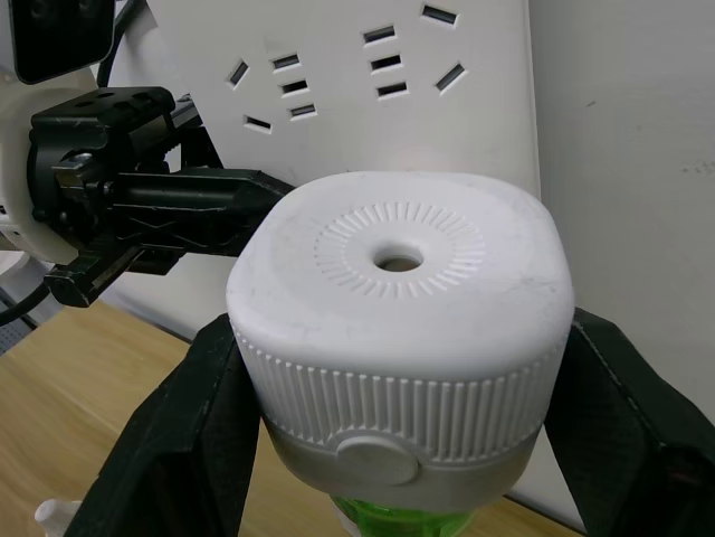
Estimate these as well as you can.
How far does point [305, 157] sit from the green liquid bottle at [391, 519]?
Answer:
9.1 centimeters
How far does the white mosquito repellent heater at [398, 302] sit from point [489, 275]?
Answer:
1.6 centimeters
How far does point [246, 454] sit from point [409, 370]?
Answer:
3.6 centimeters
